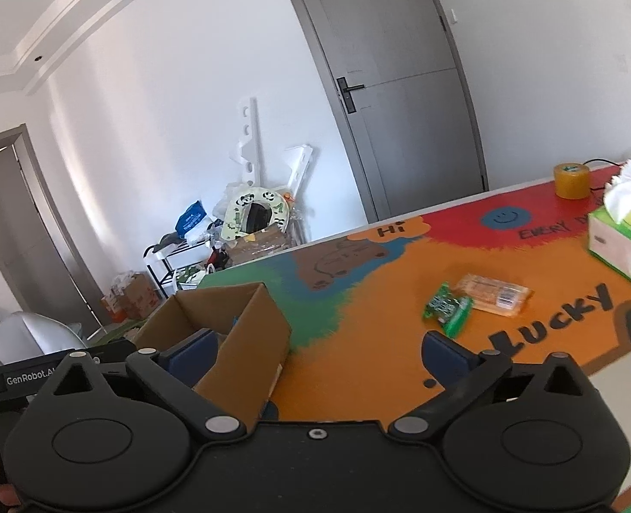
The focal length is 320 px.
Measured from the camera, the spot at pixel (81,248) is 2.27m away.
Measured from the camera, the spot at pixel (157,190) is 2.10m away.
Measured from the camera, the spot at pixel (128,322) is 2.33m away.
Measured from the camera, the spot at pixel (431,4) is 1.41m away.
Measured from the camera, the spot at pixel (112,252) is 2.39m away.
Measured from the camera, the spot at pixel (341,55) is 1.63m away.
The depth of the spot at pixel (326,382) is 0.33m.
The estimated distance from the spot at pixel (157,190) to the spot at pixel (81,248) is 0.99m.
